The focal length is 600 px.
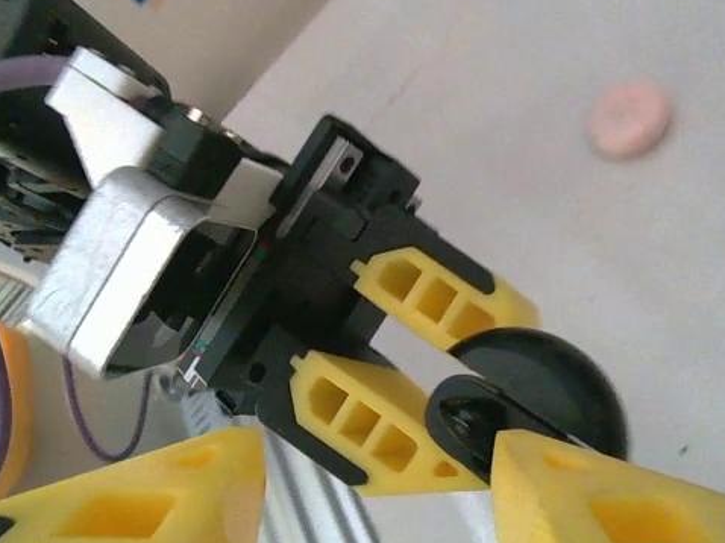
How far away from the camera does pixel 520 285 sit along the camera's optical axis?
391mm

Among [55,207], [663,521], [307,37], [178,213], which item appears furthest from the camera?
[307,37]

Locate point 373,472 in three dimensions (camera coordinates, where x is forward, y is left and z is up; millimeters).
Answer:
(162, -3, -54)

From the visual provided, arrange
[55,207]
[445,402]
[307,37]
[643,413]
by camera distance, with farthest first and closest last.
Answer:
[307,37] → [643,413] → [55,207] → [445,402]

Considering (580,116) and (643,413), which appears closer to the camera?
(643,413)

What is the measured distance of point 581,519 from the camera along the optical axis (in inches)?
2.57

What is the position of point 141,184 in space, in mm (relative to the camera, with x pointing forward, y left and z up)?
(122, 45, 18)

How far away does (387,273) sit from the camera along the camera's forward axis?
167 mm

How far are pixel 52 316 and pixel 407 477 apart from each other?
9.6 cm

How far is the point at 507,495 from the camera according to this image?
8.7 cm

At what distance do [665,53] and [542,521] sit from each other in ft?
1.313

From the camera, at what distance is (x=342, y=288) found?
19.7cm

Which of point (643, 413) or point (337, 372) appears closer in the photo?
point (337, 372)

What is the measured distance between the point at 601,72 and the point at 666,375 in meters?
0.214

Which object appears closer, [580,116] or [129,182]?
[129,182]

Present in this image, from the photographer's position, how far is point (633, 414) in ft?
1.066

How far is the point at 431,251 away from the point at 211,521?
10.7cm

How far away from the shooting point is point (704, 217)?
1.099 feet

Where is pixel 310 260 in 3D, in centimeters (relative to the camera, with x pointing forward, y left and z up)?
(18.2, 1.6, 0.4)

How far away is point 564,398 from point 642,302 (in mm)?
242

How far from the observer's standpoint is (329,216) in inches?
6.76

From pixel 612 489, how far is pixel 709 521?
0.034 feet

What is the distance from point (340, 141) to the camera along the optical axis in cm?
18.3
